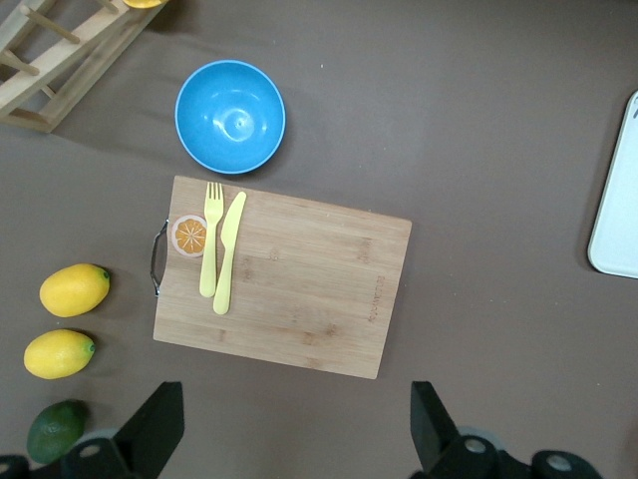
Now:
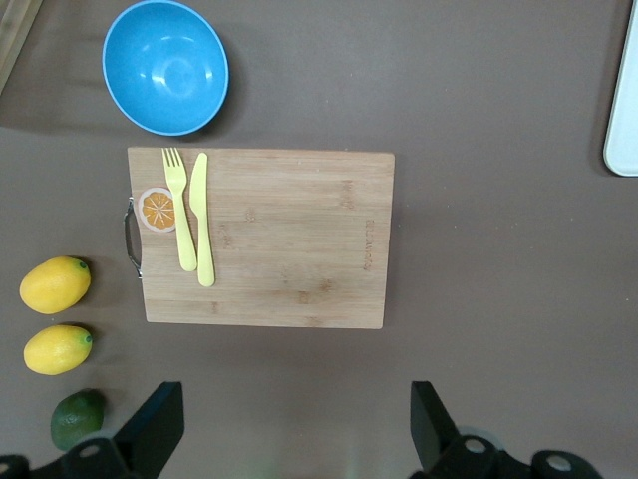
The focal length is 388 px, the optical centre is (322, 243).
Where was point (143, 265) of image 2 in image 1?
[162, 285]
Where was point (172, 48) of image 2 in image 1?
[237, 99]
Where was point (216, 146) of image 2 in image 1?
[256, 188]
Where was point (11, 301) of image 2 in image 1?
[23, 299]
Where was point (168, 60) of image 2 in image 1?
[231, 109]
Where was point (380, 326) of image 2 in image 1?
[374, 377]
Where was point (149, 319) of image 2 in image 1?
[155, 337]
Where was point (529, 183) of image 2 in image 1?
[524, 266]
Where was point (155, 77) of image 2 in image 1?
[215, 121]
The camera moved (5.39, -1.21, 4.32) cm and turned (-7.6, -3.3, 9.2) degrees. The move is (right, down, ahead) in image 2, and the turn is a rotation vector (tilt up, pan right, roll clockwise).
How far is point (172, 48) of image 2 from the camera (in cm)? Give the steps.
Match in image 1: (237, 99)
Lens distortion: small
Corrected for the turn = (237, 99) rotated by (7.6, 3.3, -9.2) degrees = (229, 54)
Parallax in x = 229 - 172 = 57 px
Pixels from centre = 229 - 322 = -93 px
Depth = (focal length · move right - pixels from centre · move ahead) / parallax = (388 · 5.39 - (-93) · 4.32) / 57 = (2091.32 - (-401.76)) / 57 = 2493.08 / 57 = 43.7 cm
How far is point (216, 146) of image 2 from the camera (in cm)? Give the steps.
Match in image 1: (256, 188)
Lens distortion: small
Corrected for the turn = (256, 188) rotated by (7.6, 3.3, -9.2) degrees = (265, 145)
Parallax in x = 265 - 216 = 49 px
Pixels from centre = 265 - 322 = -57 px
Depth = (focal length · move right - pixels from centre · move ahead) / parallax = (388 · 5.39 - (-57) · 4.32) / 49 = (2091.32 - (-246.24)) / 49 = 2337.56 / 49 = 47.7 cm
